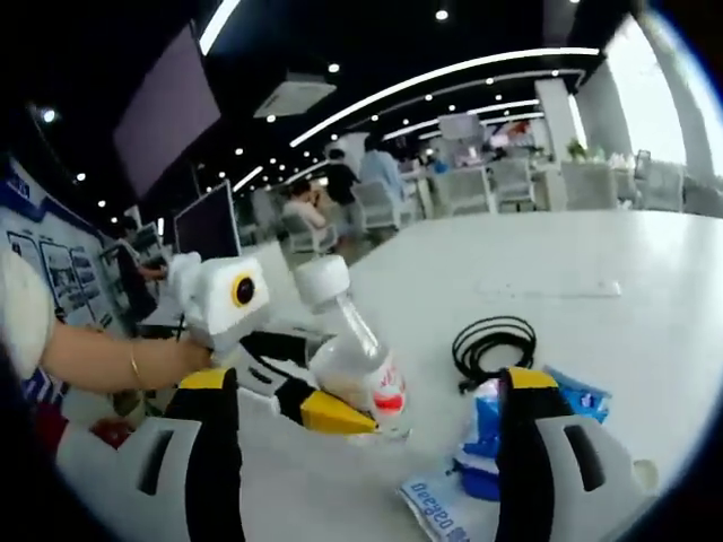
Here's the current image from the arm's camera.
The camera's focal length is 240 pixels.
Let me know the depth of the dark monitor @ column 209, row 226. 22.8 in.
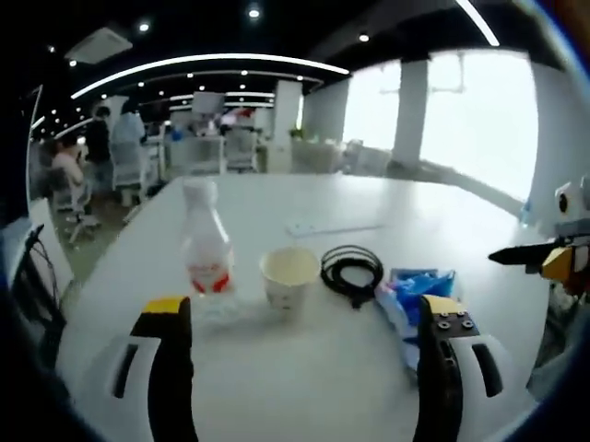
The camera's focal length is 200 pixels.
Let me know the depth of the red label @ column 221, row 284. 7.2 in.
